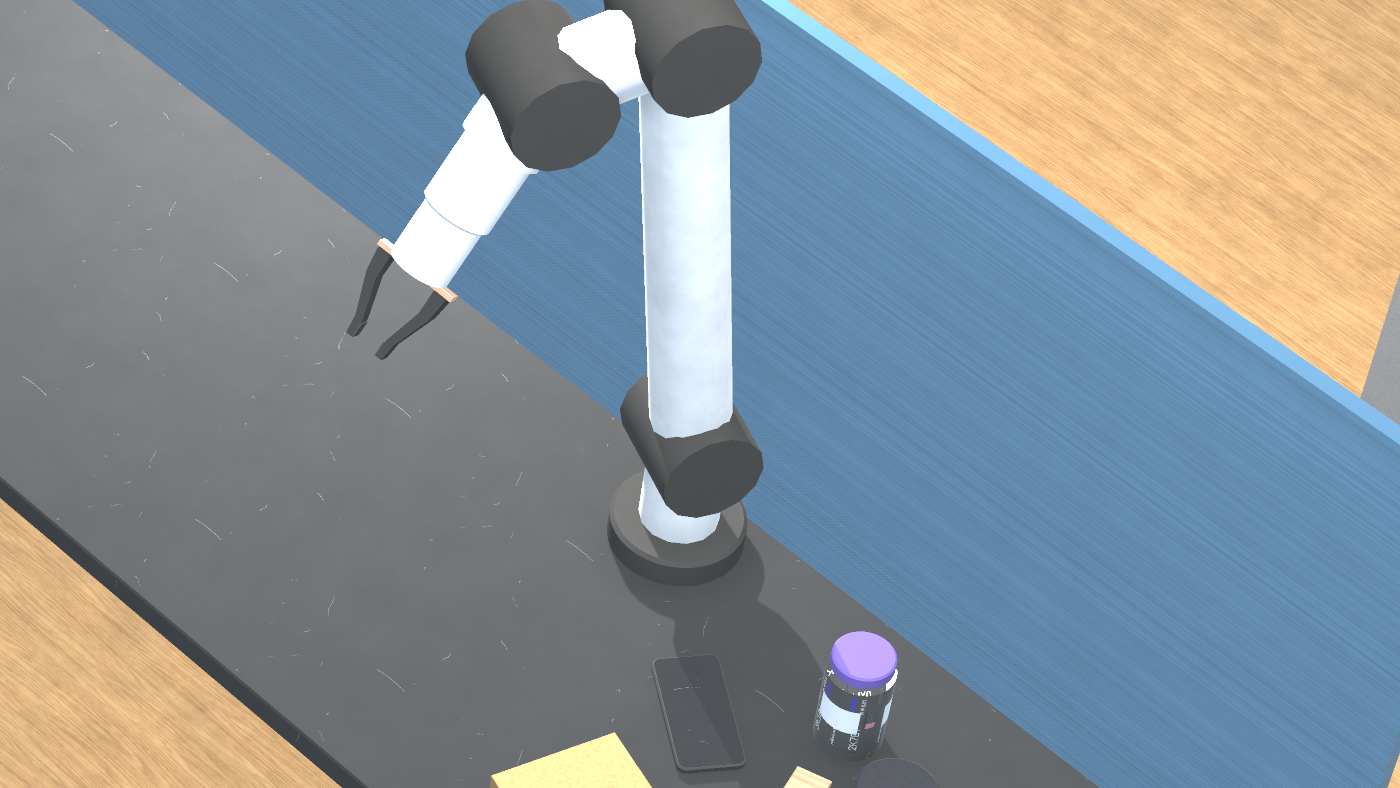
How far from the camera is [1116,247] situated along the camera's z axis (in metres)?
4.149

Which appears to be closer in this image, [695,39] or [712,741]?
[695,39]

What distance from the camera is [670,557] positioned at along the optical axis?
4.353 m

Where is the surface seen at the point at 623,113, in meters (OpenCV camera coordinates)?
(-0.080, -0.292, 4.589)

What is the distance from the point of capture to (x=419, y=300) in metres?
4.618

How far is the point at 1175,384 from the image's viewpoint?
4.182 meters

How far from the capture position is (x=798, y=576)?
4403mm

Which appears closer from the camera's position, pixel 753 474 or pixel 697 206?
pixel 697 206

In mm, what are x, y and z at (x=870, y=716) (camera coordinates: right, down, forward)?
(162, 307, 4189)

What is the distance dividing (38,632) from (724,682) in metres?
1.463

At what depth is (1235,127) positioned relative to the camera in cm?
641.8

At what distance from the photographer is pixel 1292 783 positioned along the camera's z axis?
4341 mm

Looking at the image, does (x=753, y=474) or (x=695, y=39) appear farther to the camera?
(x=753, y=474)

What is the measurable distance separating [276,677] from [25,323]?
538 millimetres

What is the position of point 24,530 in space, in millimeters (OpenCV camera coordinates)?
(-858, 173, 5592)

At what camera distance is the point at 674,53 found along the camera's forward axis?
3.842m

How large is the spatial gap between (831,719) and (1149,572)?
37.2 cm

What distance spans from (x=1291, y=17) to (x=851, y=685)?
2.695 m

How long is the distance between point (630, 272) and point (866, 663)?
0.708 metres

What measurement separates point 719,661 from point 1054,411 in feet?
1.348

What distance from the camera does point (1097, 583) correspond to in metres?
4.407
